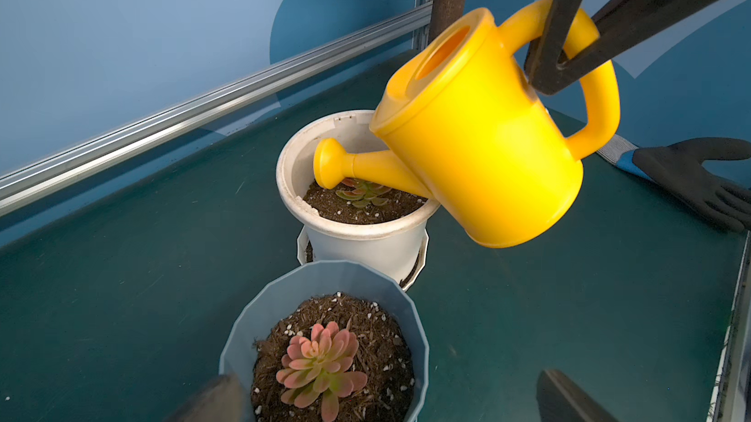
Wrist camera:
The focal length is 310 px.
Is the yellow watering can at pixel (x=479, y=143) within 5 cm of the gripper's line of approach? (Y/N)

N

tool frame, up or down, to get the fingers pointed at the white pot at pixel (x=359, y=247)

You'd move down.

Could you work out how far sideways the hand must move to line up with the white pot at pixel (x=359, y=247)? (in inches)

From here, 1.0 in to the left.

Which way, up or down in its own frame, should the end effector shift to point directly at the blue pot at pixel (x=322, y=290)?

It's down in the gripper's frame.

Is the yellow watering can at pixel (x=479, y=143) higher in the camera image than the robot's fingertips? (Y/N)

Y.

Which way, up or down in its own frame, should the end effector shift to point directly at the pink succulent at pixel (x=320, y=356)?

You'd move down.

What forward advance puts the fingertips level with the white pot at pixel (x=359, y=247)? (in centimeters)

Close to 15.4 cm.

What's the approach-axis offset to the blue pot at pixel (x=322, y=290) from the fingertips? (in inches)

5.5 in from the fingertips.

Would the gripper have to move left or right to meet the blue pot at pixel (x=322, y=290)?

Left, judging by the image.

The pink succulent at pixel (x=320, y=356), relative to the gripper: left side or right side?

Left, no doubt.

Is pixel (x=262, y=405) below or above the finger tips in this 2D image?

Pixel (x=262, y=405) appears below the finger tips in the 2D image.

